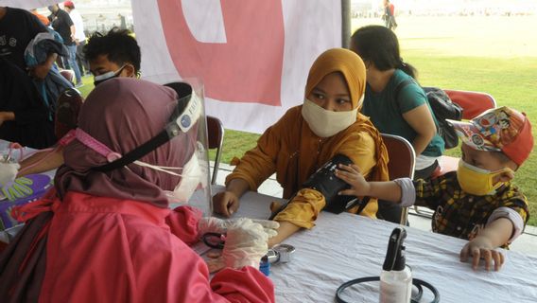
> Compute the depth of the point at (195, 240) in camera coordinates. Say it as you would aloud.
One hundred seventy-nine centimetres
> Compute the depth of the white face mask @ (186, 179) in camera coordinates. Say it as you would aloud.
One hundred fifty-two centimetres
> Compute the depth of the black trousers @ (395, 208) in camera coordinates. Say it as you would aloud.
Two hundred thirty-seven centimetres
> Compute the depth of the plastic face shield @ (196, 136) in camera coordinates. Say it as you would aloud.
One hundred fifty-six centimetres
